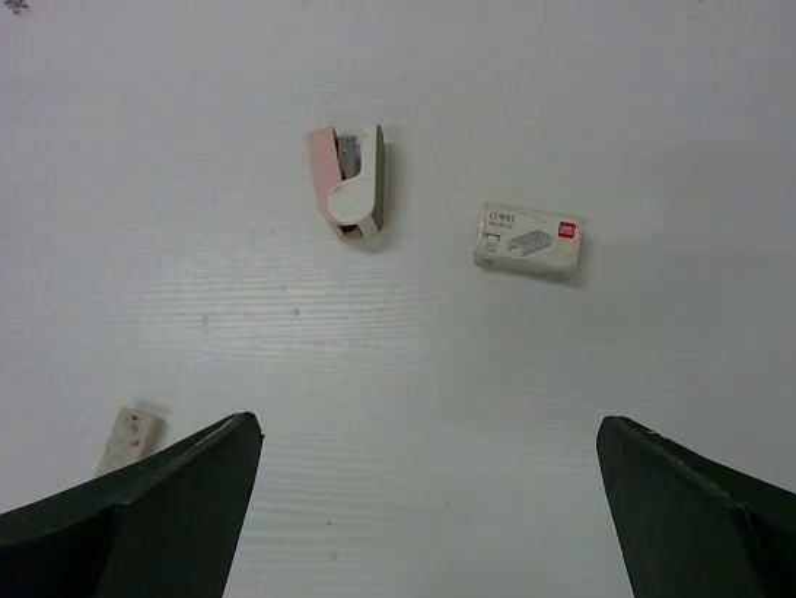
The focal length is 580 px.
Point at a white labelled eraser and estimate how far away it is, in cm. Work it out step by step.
Pixel: (531, 241)
Edge pixels: (477, 231), (579, 249)
Apparent size = sqrt((579 - 477)**2 + (249 - 231)**2) = 104 px
Real size ~ 5.3 cm
Depth = focal length * real size / apparent size = 580 * 5.3 / 104 = 29.6 cm
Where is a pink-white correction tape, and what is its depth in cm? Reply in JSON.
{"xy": [350, 181], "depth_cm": 30.4}
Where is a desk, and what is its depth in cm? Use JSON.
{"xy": [649, 88], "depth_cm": 32.9}
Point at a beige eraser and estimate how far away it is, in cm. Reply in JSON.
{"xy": [129, 439], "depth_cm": 30.1}
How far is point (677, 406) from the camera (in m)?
0.290
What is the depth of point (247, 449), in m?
0.143
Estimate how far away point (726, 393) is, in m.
0.289
